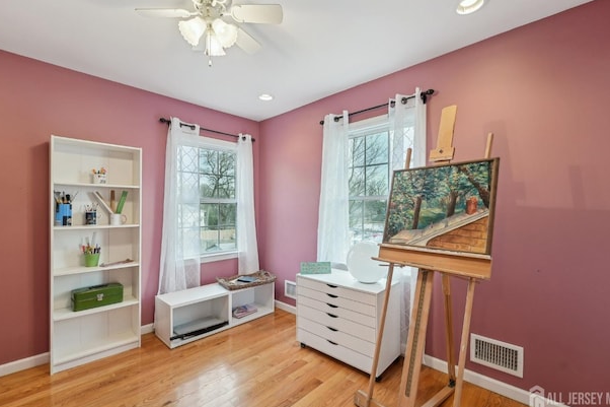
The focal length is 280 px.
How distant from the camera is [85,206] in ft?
8.32

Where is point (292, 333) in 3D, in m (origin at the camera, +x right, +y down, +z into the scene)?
(-0.12, 1.33, 2.87)

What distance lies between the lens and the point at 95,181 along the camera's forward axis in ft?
8.21

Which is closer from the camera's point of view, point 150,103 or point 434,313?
point 434,313

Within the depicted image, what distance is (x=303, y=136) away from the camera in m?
3.29

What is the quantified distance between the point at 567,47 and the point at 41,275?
4152 mm

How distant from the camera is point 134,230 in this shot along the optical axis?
8.95 feet

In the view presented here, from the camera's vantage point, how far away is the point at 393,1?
162cm

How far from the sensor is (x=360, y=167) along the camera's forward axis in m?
2.86

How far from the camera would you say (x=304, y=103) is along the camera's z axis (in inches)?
126

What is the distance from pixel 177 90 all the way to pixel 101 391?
8.63 ft

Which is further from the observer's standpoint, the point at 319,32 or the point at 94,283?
the point at 94,283

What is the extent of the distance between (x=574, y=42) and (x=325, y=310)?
252cm

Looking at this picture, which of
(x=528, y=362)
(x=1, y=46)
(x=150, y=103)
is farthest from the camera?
(x=150, y=103)

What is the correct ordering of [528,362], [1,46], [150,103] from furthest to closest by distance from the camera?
[150,103] → [1,46] → [528,362]

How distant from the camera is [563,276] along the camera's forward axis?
1.67 metres

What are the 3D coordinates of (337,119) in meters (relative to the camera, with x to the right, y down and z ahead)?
(0.35, -0.88, 2.86)

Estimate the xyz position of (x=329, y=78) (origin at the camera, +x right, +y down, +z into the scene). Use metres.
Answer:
(0.24, -1.18, 2.61)

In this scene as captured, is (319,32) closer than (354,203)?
Yes

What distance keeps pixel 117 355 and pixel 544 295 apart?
3.33 m

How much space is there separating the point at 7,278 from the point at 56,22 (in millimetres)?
1913

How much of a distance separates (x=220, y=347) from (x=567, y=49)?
347cm

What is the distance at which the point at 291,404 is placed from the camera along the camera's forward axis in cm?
185
